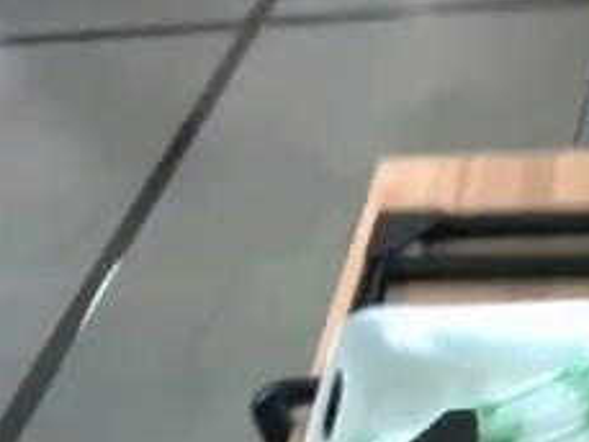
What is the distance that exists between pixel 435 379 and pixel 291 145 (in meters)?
1.924

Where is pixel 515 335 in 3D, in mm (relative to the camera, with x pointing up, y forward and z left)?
(-79, 565, -154)

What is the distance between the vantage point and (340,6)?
306.0 centimetres

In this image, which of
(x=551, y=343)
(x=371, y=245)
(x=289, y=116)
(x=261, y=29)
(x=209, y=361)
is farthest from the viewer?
(x=261, y=29)

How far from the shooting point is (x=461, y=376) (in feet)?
1.887

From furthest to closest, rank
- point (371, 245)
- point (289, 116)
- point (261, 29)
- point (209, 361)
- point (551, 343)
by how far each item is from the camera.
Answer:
point (261, 29), point (289, 116), point (209, 361), point (371, 245), point (551, 343)

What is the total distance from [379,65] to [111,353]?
1.235m

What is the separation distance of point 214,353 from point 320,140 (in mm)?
787

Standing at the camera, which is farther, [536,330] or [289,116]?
[289,116]

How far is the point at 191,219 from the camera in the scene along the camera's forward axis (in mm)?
2340

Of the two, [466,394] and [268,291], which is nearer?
[466,394]

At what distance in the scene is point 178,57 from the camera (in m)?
3.056

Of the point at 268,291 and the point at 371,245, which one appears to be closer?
the point at 371,245

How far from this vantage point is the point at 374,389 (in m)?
0.585

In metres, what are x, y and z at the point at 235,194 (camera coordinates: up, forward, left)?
(0.069, 2.371, 0.145)

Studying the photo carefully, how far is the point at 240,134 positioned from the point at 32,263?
66.7cm

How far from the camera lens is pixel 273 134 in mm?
2546

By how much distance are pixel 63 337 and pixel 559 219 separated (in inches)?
64.14

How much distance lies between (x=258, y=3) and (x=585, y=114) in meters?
1.438

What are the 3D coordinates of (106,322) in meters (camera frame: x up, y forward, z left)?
(-0.246, 2.115, 0.428)

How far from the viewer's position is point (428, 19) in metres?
2.845

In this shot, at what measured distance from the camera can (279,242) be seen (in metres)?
2.160

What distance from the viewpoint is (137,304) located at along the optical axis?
83.97 inches
